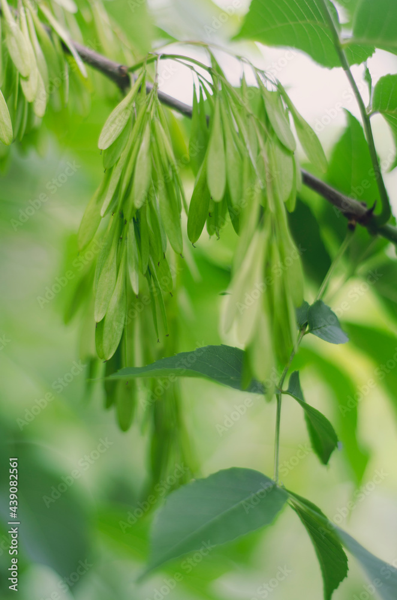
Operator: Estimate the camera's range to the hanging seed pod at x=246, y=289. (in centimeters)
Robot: 17.3 centimetres
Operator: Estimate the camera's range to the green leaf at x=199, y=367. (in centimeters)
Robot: 19.0 centimetres
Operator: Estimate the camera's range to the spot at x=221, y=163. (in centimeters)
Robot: 19.7 centimetres
